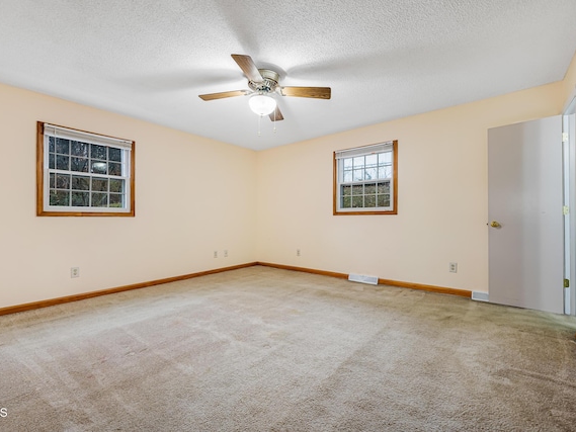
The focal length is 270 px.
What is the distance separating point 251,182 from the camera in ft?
18.8

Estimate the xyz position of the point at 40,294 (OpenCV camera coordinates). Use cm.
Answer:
(-279, 89, 298)

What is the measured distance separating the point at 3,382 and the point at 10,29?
246 cm

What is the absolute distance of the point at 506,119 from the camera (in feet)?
10.7

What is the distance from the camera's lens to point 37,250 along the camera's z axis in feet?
9.75

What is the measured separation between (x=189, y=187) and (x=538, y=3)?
4.35m

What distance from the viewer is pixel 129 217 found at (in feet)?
12.4

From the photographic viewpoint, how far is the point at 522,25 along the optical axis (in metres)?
2.07

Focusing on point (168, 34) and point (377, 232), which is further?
point (377, 232)

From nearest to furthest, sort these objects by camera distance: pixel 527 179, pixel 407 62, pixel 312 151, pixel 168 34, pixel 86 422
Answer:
pixel 86 422 → pixel 168 34 → pixel 407 62 → pixel 527 179 → pixel 312 151

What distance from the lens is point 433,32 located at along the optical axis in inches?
83.6

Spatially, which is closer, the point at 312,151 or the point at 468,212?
the point at 468,212

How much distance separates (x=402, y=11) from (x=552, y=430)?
2.50 m

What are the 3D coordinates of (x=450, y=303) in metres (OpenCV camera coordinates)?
(1.88, 1.01, 3.24)

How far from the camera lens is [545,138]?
2.92 metres

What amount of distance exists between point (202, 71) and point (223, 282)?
9.52 feet

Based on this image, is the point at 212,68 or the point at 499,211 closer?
the point at 212,68

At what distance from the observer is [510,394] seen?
1.58 m

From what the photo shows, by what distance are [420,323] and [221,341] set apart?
1834 mm

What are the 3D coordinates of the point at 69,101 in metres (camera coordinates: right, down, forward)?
(-2.65, -1.38, 3.21)

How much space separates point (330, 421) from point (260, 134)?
13.6 feet

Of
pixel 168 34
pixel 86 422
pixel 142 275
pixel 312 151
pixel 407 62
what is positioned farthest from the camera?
pixel 312 151

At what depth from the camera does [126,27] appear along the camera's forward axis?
78.5 inches
